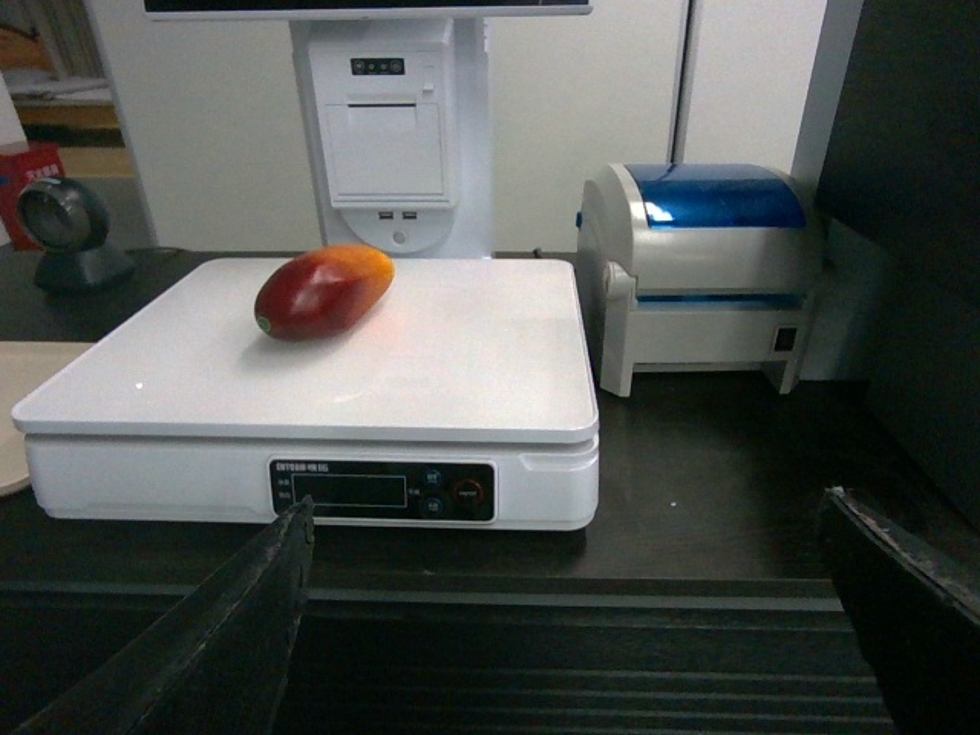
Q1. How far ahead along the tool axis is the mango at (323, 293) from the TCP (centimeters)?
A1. 31.2cm.

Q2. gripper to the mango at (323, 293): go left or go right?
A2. Left.

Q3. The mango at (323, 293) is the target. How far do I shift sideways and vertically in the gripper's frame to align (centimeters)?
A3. Left by 13.3cm, down by 8.7cm.

